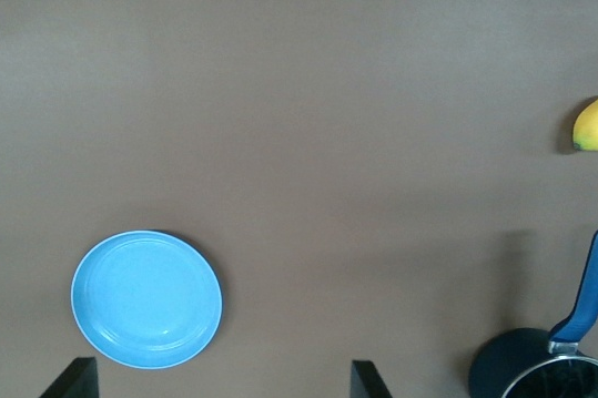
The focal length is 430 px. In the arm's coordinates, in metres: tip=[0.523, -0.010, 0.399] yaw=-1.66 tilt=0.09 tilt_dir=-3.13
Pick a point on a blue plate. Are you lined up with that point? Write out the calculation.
Blue plate: pixel (145, 299)
Where the gripper would land: (242, 195)
Error right in the image ≈ -0.133 m
Error up in the image ≈ -0.141 m
Image right, in the arm's axes = (cos(yaw), sin(yaw)) = (cos(-1.66), sin(-1.66)) = (-0.089, -0.996)
Image up, in the arm's axes = (-sin(yaw), cos(yaw)) = (0.996, -0.089)
Move = error right × image right + error up × image up = -0.133 × (-0.089, -0.996) + (-0.141) × (0.996, -0.089) = (-0.129, 0.145) m
Target = tip + move = (0.523, -0.010) + (-0.129, 0.145) = (0.394, 0.135) m
Distance to move = √((-0.129)² + 0.145²) = 0.194 m
Lined up (within 0.02 m)? 0.194 ≥ 0.02, so no
